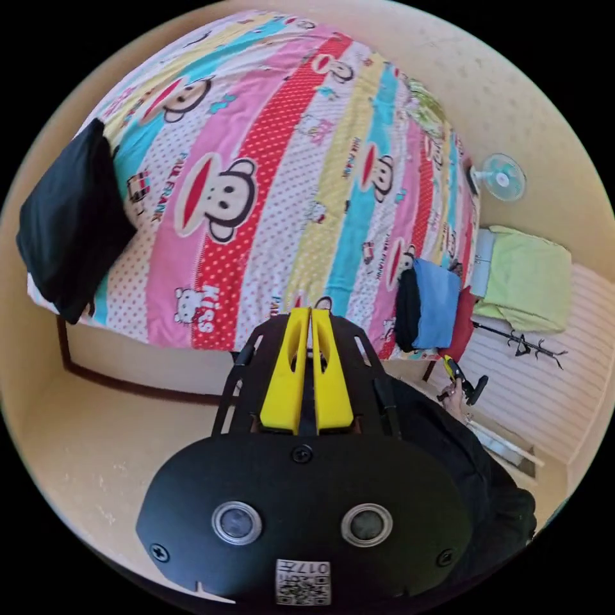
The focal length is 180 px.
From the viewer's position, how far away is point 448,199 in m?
0.61

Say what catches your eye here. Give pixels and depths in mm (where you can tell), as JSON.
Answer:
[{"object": "bed", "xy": [288, 160], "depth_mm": 310}, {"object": "folded black pants", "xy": [70, 217]}, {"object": "green cloth", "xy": [528, 282]}]

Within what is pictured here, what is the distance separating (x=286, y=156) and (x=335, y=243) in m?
0.24

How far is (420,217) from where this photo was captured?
1.781 feet

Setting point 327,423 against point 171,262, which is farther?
point 171,262

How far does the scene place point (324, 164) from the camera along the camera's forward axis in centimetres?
34.7

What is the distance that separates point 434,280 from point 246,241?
59.4 centimetres

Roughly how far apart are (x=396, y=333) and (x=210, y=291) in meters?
0.60

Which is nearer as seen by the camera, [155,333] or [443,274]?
[155,333]

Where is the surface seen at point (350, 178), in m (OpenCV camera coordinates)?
(0.105, -0.355, 0.390)

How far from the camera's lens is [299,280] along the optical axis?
0.41 metres

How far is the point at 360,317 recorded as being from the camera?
525 millimetres

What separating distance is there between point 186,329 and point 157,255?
0.16 m

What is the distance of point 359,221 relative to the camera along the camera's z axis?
1.456ft

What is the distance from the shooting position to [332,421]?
6.1 cm

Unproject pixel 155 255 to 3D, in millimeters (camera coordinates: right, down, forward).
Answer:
(-300, -111, 259)

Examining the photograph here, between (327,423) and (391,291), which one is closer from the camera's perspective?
(327,423)

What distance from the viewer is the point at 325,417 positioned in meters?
0.06
